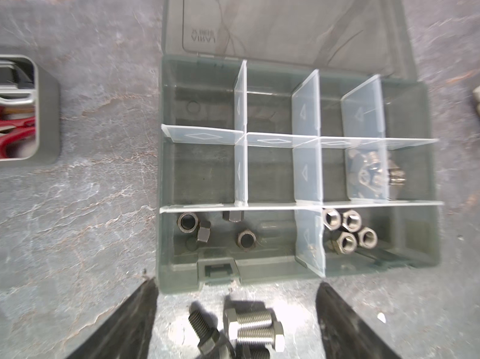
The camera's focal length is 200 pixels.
Weighing the steel tray located at 47,105 against the screws located at 241,324, the one closer to the hand is the screws.
